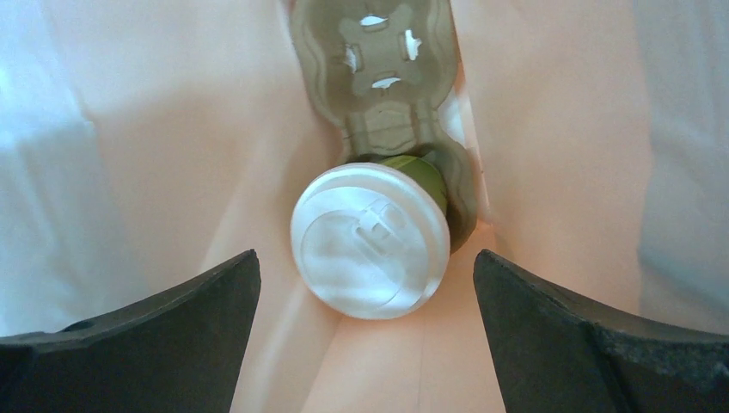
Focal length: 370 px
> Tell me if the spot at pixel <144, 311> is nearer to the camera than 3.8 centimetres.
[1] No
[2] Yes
1
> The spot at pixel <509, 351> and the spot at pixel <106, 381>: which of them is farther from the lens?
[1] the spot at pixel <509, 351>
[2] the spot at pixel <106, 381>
1
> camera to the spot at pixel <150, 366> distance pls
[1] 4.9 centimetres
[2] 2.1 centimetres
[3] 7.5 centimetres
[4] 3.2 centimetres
3
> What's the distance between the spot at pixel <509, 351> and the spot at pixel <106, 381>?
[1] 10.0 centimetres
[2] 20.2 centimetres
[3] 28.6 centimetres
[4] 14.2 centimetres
1
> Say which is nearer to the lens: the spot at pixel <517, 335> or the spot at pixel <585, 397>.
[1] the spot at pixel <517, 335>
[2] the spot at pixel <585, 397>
2
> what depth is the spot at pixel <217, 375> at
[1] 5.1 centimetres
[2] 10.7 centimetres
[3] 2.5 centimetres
2
